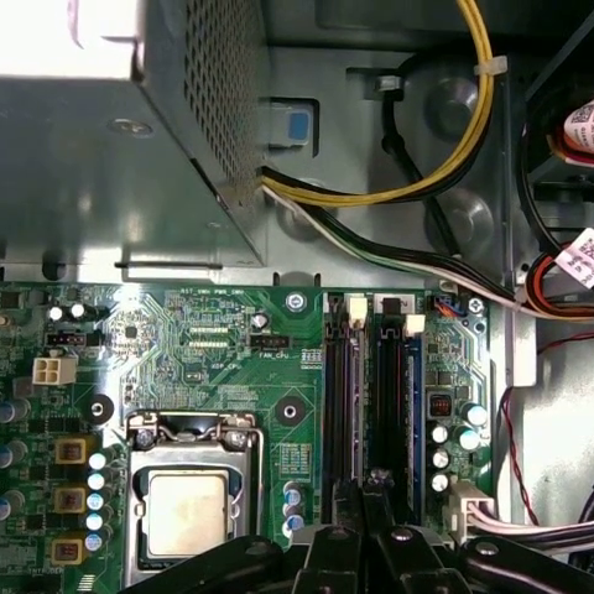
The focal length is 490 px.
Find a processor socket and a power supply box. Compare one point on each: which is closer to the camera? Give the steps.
Processor socket: pixel (185, 512), depth ~ 18.4 cm
Power supply box: pixel (88, 137), depth ~ 7.4 cm
Compare the depths: 7.4 < 18.4
Closer: power supply box
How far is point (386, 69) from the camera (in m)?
0.22
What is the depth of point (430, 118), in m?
0.22
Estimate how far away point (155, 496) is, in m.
0.18
